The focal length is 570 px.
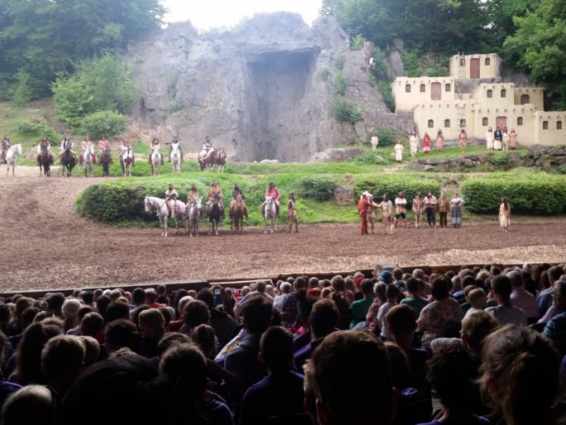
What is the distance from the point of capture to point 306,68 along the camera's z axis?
174 feet

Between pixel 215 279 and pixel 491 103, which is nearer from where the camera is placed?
pixel 215 279

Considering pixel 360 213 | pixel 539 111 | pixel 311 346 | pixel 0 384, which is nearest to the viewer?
pixel 0 384

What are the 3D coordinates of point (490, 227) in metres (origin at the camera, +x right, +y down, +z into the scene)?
(8.92, 0.66, 24.14)

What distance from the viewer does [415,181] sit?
28.8 metres

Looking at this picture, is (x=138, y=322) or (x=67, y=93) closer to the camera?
(x=138, y=322)

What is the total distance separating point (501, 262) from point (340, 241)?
6385 millimetres

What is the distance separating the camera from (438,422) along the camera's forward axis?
2.67 metres

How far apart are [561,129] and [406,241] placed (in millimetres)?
29153

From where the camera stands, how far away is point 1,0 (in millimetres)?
51836

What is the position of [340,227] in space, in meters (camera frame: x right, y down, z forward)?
(2.53, 0.68, 25.13)

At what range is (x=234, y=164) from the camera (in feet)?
118

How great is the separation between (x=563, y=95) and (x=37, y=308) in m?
46.0

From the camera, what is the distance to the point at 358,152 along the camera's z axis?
4184cm

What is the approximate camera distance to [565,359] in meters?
3.48

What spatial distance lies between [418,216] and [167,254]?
506 inches

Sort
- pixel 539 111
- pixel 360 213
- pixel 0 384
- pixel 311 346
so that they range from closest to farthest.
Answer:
pixel 0 384, pixel 311 346, pixel 360 213, pixel 539 111

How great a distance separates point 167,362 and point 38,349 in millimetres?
1818

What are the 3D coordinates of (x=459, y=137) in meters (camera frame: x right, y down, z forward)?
(13.66, -5.77, 43.36)

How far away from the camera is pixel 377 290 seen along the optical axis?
683 cm

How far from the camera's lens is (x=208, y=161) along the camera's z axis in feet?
110

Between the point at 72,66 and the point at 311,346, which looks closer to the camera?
the point at 311,346

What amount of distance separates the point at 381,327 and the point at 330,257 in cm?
1051
